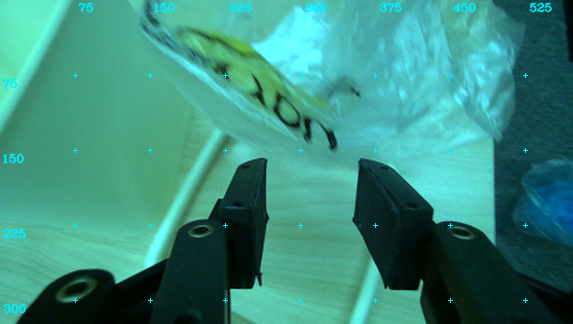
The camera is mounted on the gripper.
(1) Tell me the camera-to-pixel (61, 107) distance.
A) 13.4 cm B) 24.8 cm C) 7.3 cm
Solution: A
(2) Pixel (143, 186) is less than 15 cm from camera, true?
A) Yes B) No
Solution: B
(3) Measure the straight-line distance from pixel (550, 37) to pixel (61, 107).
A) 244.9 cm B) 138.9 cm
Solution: B
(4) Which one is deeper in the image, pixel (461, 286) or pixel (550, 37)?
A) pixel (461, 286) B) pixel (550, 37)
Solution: B
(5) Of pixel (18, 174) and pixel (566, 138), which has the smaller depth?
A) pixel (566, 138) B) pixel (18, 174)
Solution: B
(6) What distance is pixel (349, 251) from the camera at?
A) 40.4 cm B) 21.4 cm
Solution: B
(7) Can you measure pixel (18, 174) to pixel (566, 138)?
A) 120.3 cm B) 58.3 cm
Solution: A
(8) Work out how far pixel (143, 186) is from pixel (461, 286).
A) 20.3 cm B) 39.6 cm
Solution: A
